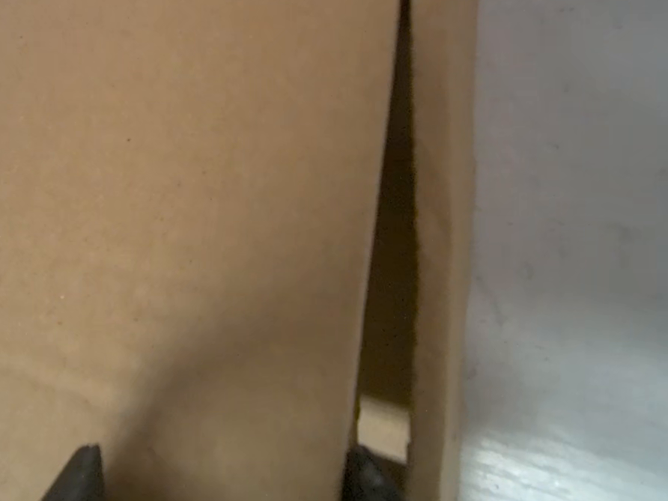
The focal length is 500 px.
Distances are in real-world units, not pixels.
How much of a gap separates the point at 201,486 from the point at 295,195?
50mm

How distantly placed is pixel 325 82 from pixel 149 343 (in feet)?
0.194

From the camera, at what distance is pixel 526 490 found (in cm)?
16.6

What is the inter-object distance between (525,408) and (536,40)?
3.71 inches

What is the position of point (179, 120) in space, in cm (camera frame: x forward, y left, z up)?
(10.6, 3.4, 2.7)

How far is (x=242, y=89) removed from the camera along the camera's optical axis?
0.103 meters

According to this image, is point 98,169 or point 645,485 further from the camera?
point 645,485

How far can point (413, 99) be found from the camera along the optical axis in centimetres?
9.8

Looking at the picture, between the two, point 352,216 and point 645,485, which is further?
point 645,485

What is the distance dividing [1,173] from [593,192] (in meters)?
0.157

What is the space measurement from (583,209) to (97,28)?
13.6cm

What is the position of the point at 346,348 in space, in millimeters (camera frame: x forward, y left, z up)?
(87, -1, -15)

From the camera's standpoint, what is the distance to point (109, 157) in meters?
0.110

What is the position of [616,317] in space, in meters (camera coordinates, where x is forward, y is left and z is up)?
(0.150, -0.069, -0.014)

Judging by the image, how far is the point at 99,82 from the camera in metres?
0.117

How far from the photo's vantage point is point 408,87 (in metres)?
0.099

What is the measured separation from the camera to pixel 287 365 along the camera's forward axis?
8.9cm

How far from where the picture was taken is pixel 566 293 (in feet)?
0.501

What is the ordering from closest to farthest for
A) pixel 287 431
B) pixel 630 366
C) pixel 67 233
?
pixel 287 431, pixel 67 233, pixel 630 366

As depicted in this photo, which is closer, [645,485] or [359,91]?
[359,91]

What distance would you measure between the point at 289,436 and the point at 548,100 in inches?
4.25

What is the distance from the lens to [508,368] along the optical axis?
0.530 feet

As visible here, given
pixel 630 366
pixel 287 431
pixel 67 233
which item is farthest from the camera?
pixel 630 366
